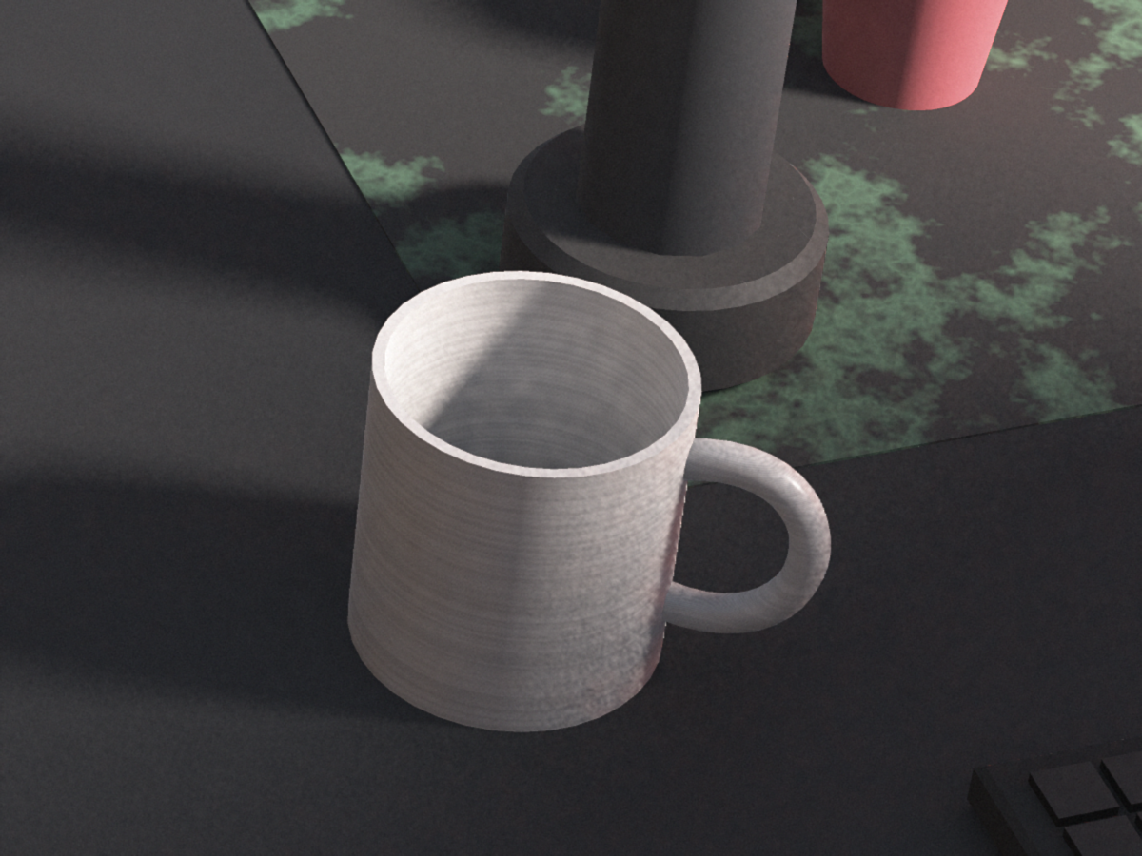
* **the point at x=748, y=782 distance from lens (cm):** 108.8
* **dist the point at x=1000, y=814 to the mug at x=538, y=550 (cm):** 12.6
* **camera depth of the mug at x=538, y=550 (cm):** 105.8
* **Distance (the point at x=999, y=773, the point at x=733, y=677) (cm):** 7.5
